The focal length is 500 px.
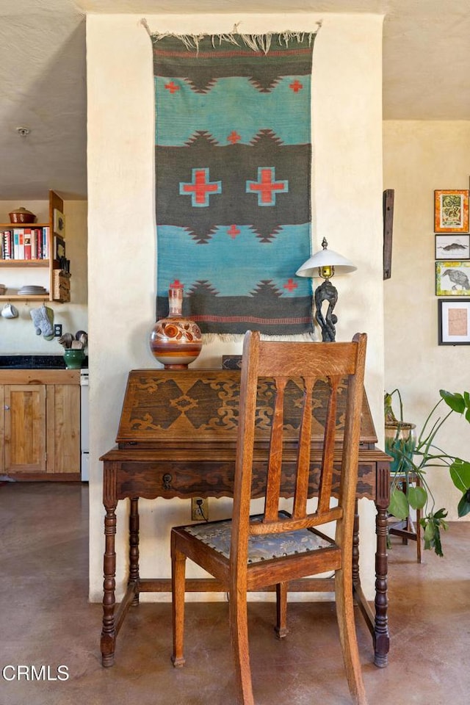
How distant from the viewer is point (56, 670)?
171 centimetres

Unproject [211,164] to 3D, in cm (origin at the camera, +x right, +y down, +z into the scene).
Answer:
(-11, -84, 227)

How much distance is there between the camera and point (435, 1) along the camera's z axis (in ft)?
6.89

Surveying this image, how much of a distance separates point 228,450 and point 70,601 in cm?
112

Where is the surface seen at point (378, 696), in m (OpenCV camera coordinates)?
(0.45, 1.07, 1.57)

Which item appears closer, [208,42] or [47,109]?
[208,42]

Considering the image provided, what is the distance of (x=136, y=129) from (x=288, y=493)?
1.69 metres

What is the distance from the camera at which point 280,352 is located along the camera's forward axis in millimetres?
1347

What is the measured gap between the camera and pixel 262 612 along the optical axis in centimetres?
212

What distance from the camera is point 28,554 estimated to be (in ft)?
8.91

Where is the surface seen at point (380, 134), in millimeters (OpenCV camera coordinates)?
(644, -970, 2238)

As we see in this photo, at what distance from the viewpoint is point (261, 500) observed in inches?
91.0

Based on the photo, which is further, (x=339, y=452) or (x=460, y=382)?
(x=460, y=382)

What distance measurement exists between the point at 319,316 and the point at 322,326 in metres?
0.04

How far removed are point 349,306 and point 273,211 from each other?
21.6 inches

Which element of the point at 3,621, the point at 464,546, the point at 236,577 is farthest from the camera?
the point at 464,546

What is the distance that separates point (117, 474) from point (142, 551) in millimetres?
726

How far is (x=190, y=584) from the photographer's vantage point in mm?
2025

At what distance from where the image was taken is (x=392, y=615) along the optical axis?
81.7 inches

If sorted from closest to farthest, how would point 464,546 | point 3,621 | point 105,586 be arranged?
point 105,586
point 3,621
point 464,546

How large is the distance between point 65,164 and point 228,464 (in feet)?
10.4

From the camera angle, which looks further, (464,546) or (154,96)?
(464,546)

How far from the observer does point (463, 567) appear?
2512mm
